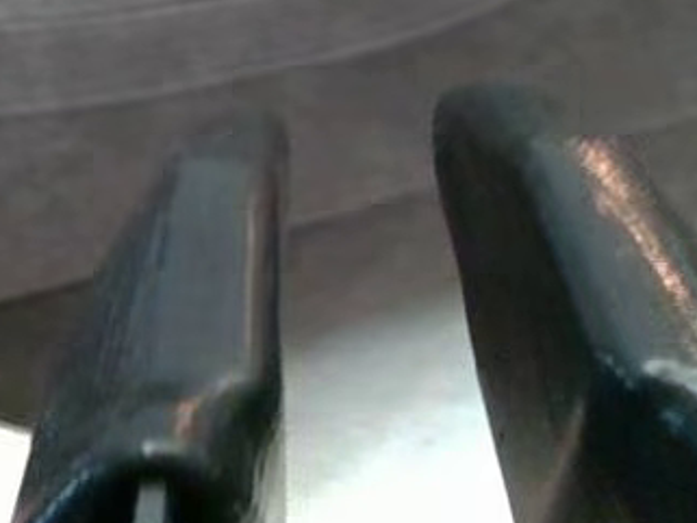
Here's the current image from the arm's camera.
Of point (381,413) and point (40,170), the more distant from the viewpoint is point (381,413).
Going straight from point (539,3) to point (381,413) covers 35.6 centimeters.
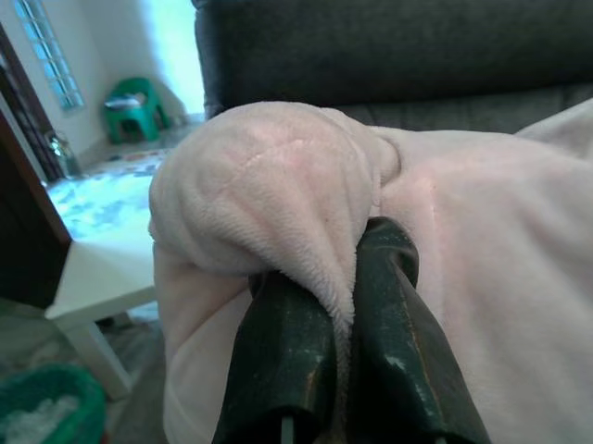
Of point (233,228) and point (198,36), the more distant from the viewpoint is point (198,36).
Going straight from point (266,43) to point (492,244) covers 53.8 centimeters.
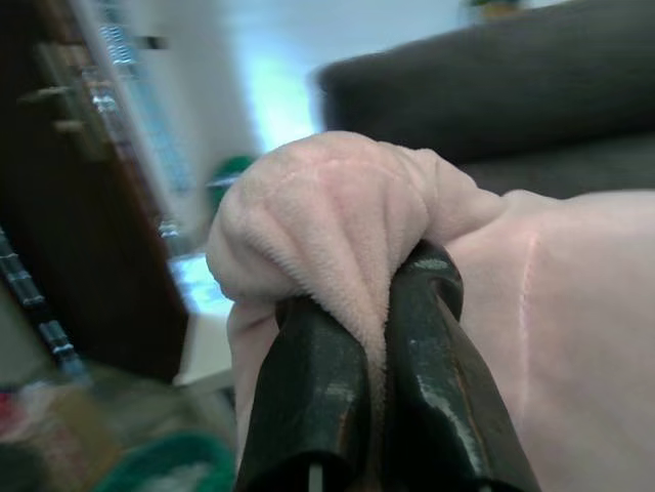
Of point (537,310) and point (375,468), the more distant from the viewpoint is point (537,310).
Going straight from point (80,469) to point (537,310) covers 113.4 centimeters.
